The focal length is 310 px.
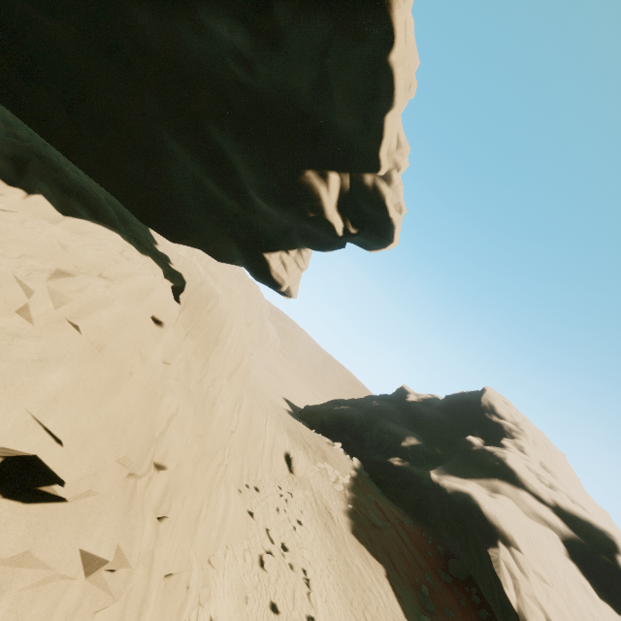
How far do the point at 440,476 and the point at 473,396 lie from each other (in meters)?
19.6

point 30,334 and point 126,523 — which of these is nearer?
point 30,334

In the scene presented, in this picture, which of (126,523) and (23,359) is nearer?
(23,359)

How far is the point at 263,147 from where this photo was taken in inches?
325

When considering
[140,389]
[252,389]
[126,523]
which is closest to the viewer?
[126,523]

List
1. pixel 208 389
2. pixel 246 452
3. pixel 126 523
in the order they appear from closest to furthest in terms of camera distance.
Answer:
pixel 126 523 < pixel 208 389 < pixel 246 452

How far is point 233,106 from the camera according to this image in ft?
26.0

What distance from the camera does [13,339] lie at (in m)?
4.11

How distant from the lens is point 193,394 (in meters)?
13.0

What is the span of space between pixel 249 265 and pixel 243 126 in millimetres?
5486

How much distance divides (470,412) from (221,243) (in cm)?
4059

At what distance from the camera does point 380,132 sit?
7836 mm

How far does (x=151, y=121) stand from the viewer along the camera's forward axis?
8.55 meters

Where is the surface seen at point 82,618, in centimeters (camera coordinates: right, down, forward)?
(-302, 409, 412)

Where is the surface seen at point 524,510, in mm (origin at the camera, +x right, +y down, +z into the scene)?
(17399, 16294, 25250)

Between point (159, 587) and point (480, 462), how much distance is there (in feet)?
112

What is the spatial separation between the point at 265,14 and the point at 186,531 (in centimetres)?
1187

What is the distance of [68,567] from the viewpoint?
4.01 m

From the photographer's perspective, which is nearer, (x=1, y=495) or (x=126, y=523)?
(x=1, y=495)

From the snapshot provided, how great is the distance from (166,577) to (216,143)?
11474mm

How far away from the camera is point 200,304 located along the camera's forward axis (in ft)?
48.6

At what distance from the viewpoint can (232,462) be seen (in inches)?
651

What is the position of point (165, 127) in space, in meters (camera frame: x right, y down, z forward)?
(-4.00, -5.05, 8.57)
